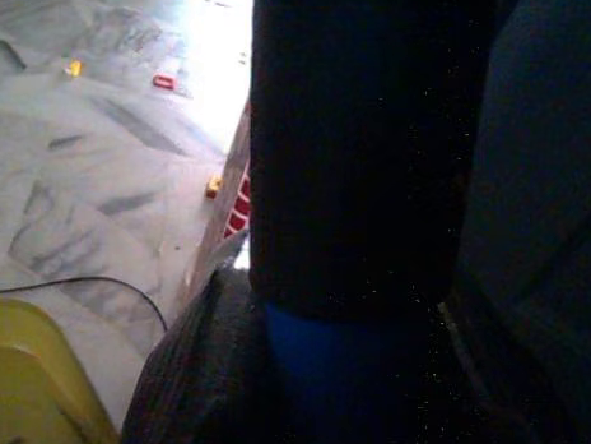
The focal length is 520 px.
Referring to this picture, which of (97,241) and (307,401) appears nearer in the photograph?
(307,401)

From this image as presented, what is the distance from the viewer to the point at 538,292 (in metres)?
0.383

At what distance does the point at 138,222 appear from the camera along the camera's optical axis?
1.234m

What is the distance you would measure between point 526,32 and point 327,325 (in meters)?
0.309

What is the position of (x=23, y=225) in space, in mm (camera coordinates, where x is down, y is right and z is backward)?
(7, -585, -1112)

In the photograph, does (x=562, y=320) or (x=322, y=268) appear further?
(x=562, y=320)

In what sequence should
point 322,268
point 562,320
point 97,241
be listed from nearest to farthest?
point 322,268 < point 562,320 < point 97,241

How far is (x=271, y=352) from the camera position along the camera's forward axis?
65mm

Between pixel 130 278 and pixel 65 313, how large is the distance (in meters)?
0.154

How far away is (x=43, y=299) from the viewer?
992 mm

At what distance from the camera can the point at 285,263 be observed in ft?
0.197

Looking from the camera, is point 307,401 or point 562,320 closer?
point 307,401

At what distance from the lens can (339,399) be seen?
0.210 feet

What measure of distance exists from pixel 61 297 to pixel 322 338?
1.061 m

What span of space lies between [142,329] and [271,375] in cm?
101.3

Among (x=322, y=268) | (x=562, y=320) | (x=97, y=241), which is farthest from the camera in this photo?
(x=97, y=241)

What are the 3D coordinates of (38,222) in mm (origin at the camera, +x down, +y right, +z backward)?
(1, -563, -1133)

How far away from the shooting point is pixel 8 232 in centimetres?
108.3

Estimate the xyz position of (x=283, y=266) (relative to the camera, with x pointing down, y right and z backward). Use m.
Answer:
(0.005, -0.001, -0.060)

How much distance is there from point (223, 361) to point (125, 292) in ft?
3.510

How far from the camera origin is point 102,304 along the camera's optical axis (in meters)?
1.027

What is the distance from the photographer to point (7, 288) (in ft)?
3.225
